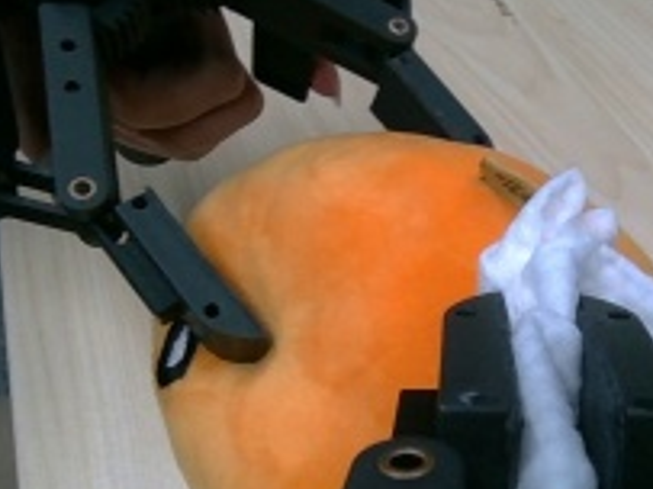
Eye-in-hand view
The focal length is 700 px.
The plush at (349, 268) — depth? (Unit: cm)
Depth: 13.8 cm.
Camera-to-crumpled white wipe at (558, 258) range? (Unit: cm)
The depth is 10.2 cm.
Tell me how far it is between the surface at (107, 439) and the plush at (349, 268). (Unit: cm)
13.6 cm
